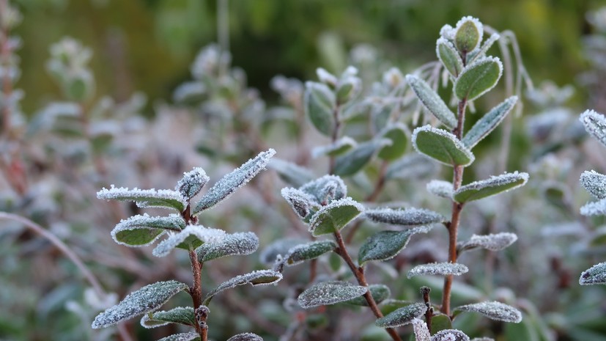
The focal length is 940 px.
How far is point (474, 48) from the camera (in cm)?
27.5
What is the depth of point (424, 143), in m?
0.263
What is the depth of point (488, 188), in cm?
25.7
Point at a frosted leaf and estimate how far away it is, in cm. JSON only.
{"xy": [139, 303], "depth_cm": 24.7}
